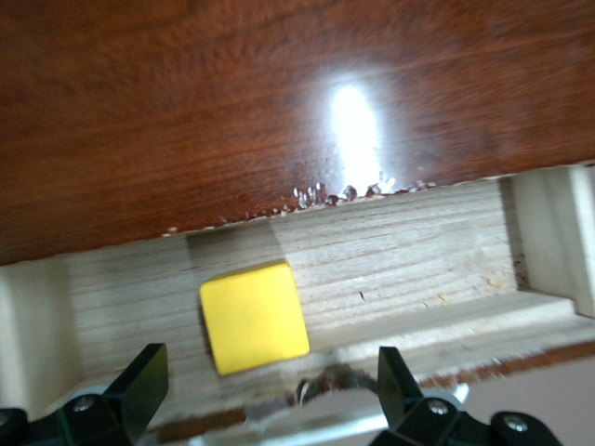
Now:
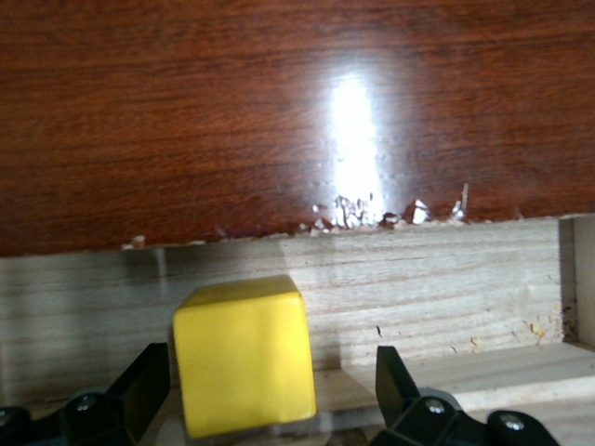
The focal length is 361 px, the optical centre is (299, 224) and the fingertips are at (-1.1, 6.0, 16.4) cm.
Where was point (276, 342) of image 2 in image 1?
[274, 301]
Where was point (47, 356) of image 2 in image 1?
[111, 337]
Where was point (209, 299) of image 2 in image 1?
[224, 276]
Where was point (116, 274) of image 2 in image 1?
[156, 270]
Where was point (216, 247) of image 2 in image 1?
[226, 241]
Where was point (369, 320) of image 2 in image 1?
[353, 287]
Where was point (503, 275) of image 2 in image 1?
[459, 241]
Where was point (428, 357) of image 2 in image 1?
[404, 313]
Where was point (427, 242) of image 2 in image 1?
[392, 221]
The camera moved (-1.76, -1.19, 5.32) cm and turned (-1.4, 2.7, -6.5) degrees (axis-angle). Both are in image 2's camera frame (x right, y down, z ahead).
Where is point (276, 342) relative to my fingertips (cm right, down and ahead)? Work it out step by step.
Match in image 1: (274, 301)
Lens distortion: small
With the camera's turn undone = (274, 301) rotated by (1.4, -2.7, 6.5) degrees = (249, 288)
Parallax in y = 288 - 342 = -54 px
Pixels from centre = 288 - 224 = 64 px
Depth = (focal length · move down - pixels from centre · move ahead) / parallax = (361 · (-1.19) - 64 · 5.32) / (-54) = (-429.59 - 340.48) / (-54) = -770.07 / (-54) = 14.3 cm
Right of the camera = (x - centre x) · depth / focal length = (276 - 299) · 14.3 / 361 = -0.9 cm
Down from the camera = (y - centre y) · depth / focal length = (342 - 224) · 14.3 / 361 = 4.7 cm
Offset = (right, down, depth) - fingertips = (-0.9, 4.7, 14.3) - (-1.1, 6.0, 16.4) = (0.2, -1.3, -2.1) cm
Between the fingers? maybe
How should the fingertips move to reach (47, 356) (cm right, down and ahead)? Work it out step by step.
Match in image 1: (111, 337)
Lens distortion: small
With the camera's turn undone = (111, 337) rotated by (1.4, -2.7, 6.5) degrees = (79, 307)
Parallax in y = 307 - 356 = -49 px
Pixels from centre = 307 - 224 = 83 px
Depth = (focal length · move down - pixels from centre · move ahead) / parallax = (361 · (-1.19) - 83 · 5.32) / (-49) = (-429.59 - 441.56) / (-49) = -871.15 / (-49) = 17.8 cm
Right of the camera ≈ -12.6 cm
Down from the camera ≈ 6.6 cm
Offset = (right, down, depth) - fingertips = (-12.6, 6.6, 17.8) - (-1.1, 6.0, 16.4) = (-11.5, 0.6, 1.4) cm
Between the fingers? no
